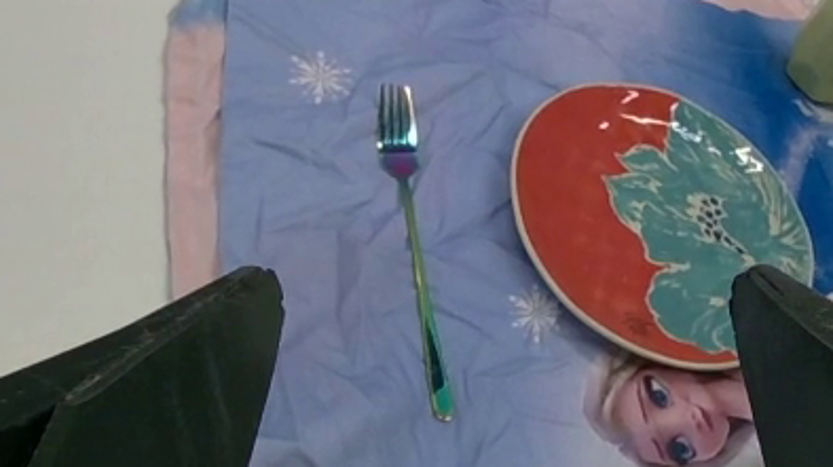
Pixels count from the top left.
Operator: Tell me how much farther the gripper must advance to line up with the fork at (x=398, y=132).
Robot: 27 centimetres
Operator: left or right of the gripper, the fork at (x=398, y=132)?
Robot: Left
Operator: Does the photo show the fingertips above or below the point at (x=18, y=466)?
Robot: Above
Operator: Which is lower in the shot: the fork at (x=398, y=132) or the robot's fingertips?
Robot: The robot's fingertips
